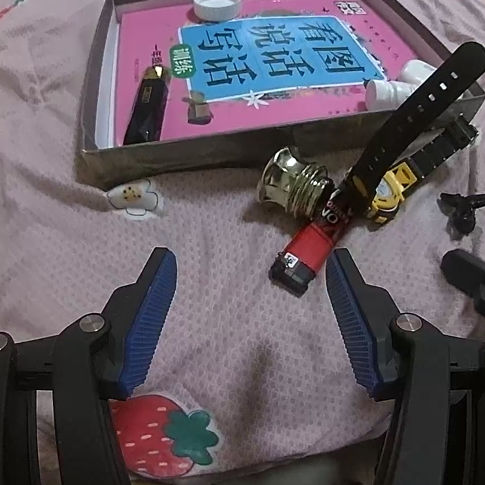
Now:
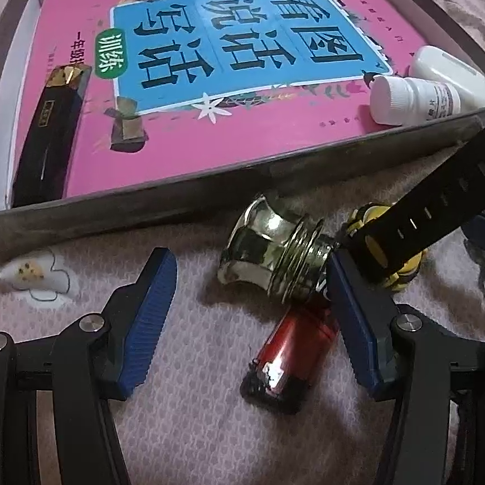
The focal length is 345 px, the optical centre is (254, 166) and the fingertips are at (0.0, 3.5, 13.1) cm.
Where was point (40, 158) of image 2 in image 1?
[144, 122]
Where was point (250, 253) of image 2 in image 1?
[276, 180]
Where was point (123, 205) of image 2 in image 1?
[199, 149]
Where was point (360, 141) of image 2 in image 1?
[355, 120]
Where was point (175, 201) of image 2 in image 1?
[232, 150]
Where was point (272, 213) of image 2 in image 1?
[291, 157]
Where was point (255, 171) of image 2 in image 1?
[282, 131]
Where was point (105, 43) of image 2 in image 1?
[177, 54]
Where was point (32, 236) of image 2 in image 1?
[138, 167]
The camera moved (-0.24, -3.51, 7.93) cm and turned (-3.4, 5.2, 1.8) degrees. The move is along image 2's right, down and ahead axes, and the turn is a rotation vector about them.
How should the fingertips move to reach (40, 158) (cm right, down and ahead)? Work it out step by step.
Same point in image 1: (144, 122)
Lens distortion: too large to triangulate
Depth ≈ 11.9 cm
Right of the camera ≈ -8.6 cm
Down from the camera ≈ -0.3 cm
Offset = (right, down, depth) - fingertips = (-8.6, -0.3, 11.9) - (0.0, 3.5, 13.1) = (-8.6, -3.8, -1.2) cm
Is that point where the fingertips would close? no
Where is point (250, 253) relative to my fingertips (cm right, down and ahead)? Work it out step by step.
Same point in image 1: (276, 180)
Lens distortion: small
Without the rotation = (276, 180) rotated by (3.4, -5.2, -1.8) degrees = (245, 159)
Disparity in y = 159 - 253 = -94 px
Pixels from centre = 159 - 166 = -7 px
Depth = (focal length × move down - pixels from centre × move ahead) / disparity = (345 × (-3.51) - (-7) × 7.93) / (-94) = (-1210.95 - (-55.51)) / (-94) = -1155.44 / (-94) = 12.3 cm
Right of the camera = (x - centre x) × depth / focal length = (250 - 254) × 12.3 / 345 = -0.1 cm
Down from the camera = (y - centre y) × depth / focal length = (253 - 166) × 12.3 / 345 = 3.1 cm
Offset = (right, down, depth) - fingertips = (-0.1, 3.1, 12.3) - (0.0, 3.5, 13.1) = (-0.1, -0.4, -0.8) cm
Is that point where the fingertips would close? yes
